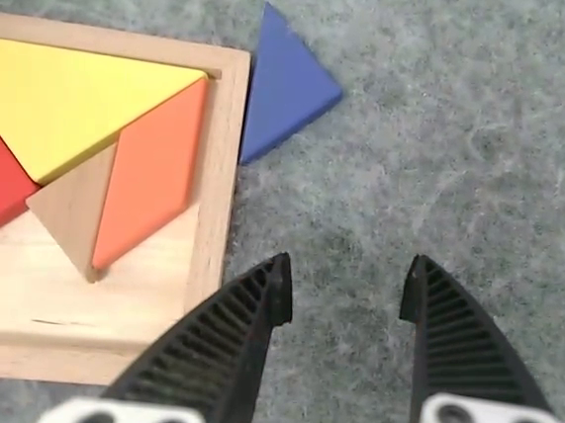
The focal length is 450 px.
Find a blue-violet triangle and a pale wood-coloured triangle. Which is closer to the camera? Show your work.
Blue-violet triangle: pixel (281, 84), depth ≈ 17.0 cm
Pale wood-coloured triangle: pixel (74, 212), depth ≈ 14.9 cm
Depths: 14.9 < 17.0
Closer to the camera: pale wood-coloured triangle
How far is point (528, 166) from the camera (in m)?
0.182
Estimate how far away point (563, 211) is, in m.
0.180
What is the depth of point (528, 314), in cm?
17.0
